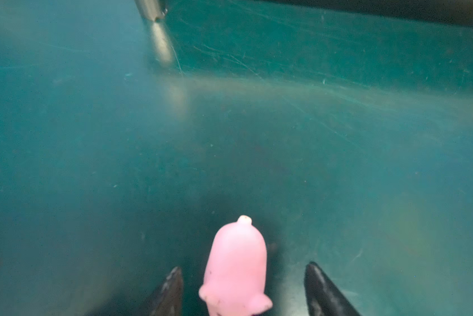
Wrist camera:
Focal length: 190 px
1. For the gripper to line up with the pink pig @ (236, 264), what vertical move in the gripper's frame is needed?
0.2in up
